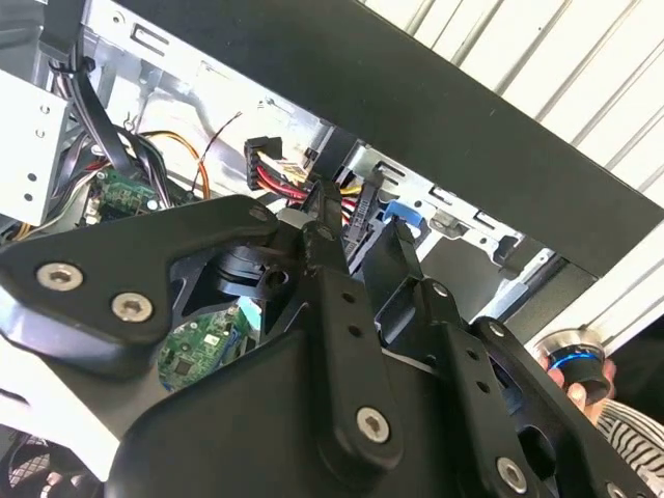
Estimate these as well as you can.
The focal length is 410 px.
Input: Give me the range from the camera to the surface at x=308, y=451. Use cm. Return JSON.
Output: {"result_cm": 6.2}
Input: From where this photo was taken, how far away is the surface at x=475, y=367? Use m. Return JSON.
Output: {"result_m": 0.088}
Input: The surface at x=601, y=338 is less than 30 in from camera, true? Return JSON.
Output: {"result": true}
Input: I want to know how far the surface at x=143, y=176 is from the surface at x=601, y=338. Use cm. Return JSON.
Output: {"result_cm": 46.5}
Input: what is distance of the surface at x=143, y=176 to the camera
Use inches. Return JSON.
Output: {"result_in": 9.8}
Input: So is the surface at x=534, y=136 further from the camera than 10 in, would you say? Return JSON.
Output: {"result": false}
